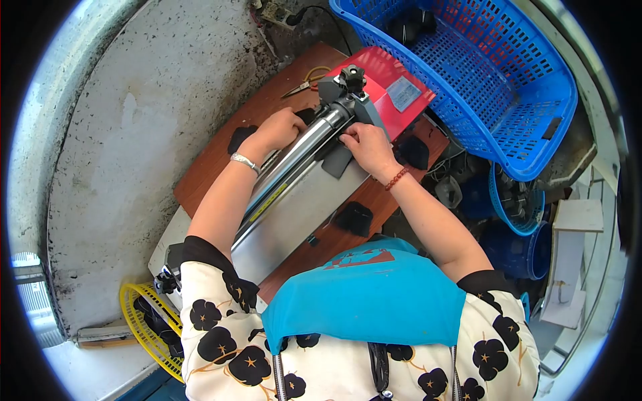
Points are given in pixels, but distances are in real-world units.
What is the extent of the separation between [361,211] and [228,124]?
1.776 feet

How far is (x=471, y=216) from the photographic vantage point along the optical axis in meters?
1.346

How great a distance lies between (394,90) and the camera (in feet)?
1.347

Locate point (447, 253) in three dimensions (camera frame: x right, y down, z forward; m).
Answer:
(0.200, 0.077, 0.277)

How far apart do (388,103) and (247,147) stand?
0.286 metres

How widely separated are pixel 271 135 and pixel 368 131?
162mm

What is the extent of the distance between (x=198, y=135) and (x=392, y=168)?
2.081 feet

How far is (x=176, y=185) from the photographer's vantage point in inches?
25.68

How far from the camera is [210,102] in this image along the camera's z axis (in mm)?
530

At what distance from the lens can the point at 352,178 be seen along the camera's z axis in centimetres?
42.7

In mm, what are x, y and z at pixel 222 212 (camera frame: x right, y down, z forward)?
(-155, 13, 294)

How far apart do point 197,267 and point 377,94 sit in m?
0.423

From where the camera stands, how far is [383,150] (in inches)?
12.69

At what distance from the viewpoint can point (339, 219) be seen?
590 mm

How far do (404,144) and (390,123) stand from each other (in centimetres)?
22.5

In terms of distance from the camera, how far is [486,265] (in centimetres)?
22.7

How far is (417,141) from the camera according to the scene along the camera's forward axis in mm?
573

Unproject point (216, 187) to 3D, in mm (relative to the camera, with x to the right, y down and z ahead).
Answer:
(-167, -27, 292)
